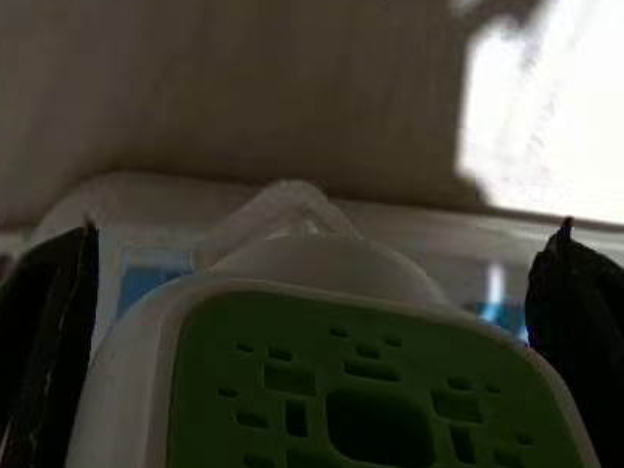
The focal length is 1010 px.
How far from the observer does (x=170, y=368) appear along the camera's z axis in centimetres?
9.0

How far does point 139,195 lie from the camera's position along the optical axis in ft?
0.635

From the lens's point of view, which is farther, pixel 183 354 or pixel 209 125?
pixel 209 125

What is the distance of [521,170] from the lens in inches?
8.71

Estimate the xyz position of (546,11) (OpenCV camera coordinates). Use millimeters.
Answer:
(46, -44, 209)

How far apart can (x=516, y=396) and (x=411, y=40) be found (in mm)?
123

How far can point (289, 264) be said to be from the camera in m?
0.118

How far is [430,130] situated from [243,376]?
133 mm

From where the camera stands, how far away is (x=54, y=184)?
7.95 inches

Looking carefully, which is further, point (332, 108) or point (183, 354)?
point (332, 108)

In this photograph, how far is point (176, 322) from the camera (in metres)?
0.095

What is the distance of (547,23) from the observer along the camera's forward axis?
0.210m

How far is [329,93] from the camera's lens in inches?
8.13

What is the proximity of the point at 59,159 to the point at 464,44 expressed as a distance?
0.278 feet

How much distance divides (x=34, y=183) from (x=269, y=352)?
0.397 ft

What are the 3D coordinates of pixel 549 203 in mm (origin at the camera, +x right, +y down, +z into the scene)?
(51, -6, 225)

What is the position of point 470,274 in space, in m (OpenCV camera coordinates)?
(0.031, 0.008, 0.201)

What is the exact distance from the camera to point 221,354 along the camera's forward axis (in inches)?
3.62

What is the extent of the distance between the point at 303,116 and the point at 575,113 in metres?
0.058
